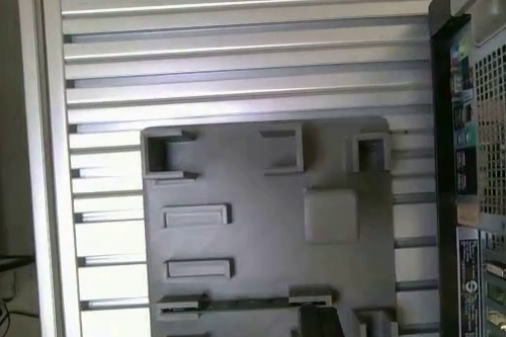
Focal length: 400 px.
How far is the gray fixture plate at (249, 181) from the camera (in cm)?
35.1
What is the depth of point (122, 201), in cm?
35.7
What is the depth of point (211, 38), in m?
0.355
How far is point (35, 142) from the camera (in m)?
0.354
